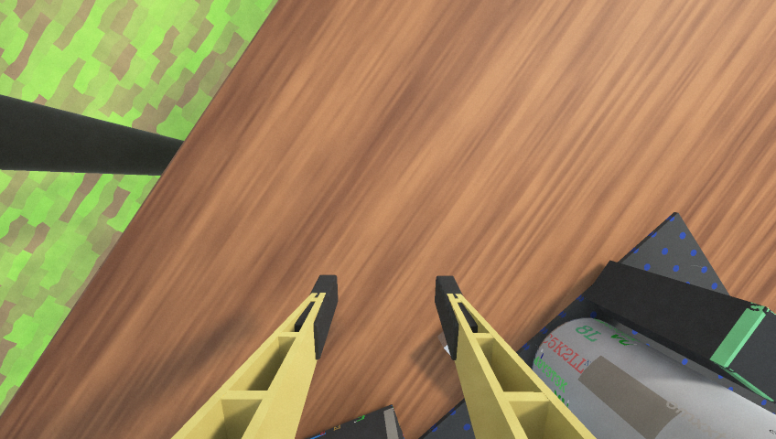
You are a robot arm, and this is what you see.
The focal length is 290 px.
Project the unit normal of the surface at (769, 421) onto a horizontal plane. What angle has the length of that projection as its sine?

89°

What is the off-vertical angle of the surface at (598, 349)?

0°

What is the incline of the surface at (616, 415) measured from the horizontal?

90°

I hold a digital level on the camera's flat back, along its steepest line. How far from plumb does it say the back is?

80°

